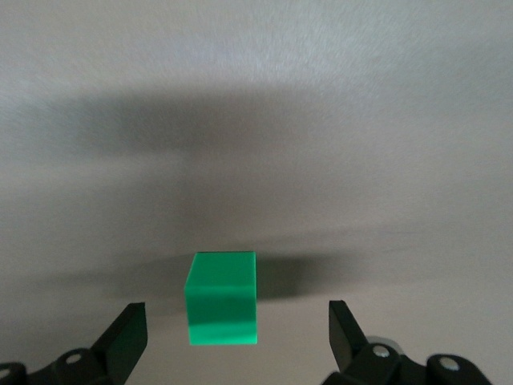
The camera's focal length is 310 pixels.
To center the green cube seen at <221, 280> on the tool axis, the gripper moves 7 mm left and 19 mm up.
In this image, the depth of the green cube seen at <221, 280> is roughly 152 mm.
